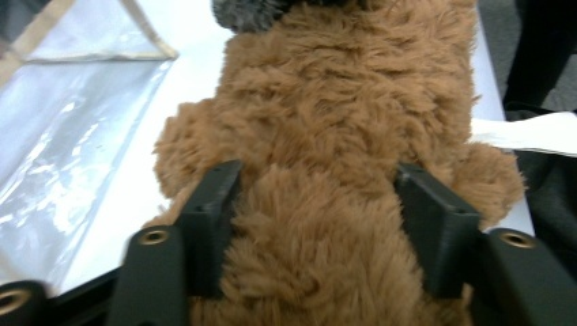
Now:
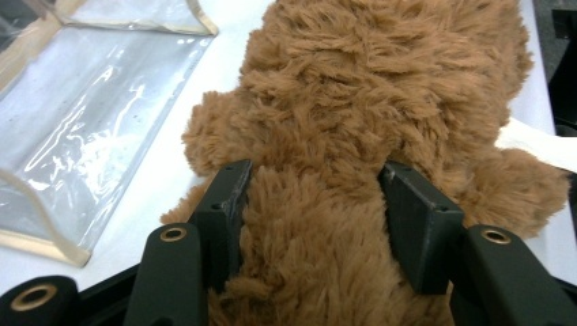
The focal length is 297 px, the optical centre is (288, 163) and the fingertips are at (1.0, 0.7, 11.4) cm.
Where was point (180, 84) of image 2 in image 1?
[142, 110]
